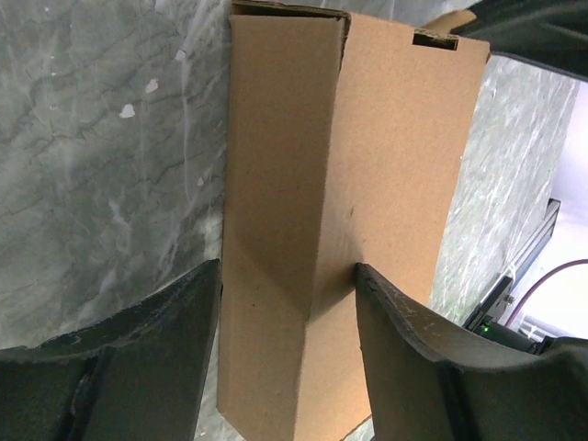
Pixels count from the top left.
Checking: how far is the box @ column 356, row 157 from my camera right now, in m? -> I'd estimate 0.122 m.
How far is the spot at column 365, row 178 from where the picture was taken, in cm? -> The camera is 12.9 cm from the spot at column 365, row 178.
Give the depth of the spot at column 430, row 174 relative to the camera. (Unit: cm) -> It's about 15.9 cm away.
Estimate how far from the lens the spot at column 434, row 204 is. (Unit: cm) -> Estimated at 17.1 cm.
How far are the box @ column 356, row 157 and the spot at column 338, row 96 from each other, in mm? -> That's roughly 22 mm.
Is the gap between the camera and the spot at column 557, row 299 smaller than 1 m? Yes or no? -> yes
